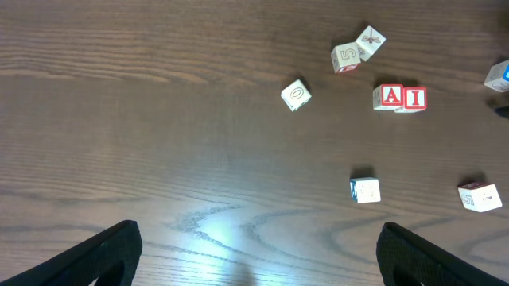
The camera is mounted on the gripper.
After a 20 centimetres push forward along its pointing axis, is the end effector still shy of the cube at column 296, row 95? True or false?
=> true
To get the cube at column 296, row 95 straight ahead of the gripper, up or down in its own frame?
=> down
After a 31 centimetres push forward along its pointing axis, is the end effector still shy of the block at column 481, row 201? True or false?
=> false
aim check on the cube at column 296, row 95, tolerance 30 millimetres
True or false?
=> false
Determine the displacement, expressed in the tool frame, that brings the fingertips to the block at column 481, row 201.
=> 29.6 centimetres to the right; 14.4 centimetres down; 19.8 centimetres forward
